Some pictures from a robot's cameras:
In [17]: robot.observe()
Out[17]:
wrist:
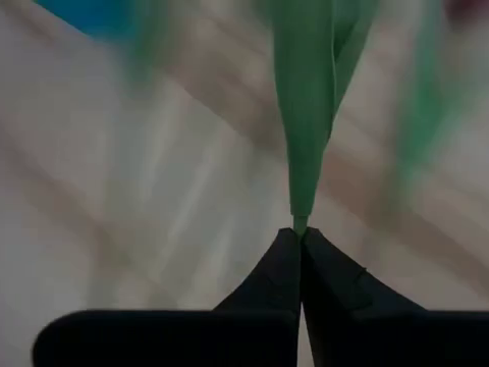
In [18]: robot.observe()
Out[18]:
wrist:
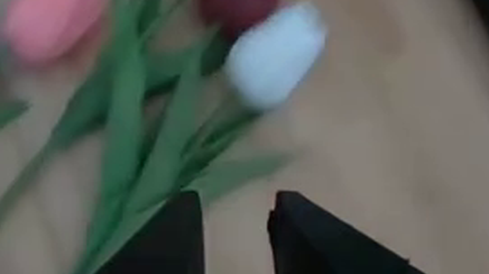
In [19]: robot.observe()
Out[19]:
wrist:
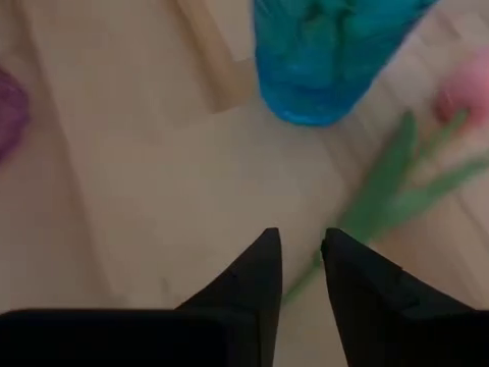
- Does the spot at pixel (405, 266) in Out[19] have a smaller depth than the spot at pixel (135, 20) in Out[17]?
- yes
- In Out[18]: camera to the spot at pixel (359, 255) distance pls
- 80 mm
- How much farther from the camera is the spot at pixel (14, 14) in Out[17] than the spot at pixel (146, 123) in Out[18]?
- 57 mm
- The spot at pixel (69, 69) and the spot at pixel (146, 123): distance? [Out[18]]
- 43 mm
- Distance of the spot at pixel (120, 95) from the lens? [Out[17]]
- 265 mm
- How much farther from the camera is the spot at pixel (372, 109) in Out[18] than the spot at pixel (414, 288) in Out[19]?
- 211 mm
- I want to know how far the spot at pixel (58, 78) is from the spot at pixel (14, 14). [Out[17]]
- 88 mm
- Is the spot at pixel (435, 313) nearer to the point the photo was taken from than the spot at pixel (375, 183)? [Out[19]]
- yes
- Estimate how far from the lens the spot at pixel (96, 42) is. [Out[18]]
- 259 mm
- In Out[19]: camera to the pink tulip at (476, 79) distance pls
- 170 mm
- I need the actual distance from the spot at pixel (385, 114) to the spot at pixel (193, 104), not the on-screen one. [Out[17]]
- 135 mm
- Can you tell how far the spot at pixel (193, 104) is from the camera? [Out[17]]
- 245 mm
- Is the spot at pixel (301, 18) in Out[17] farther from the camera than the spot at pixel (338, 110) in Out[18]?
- no
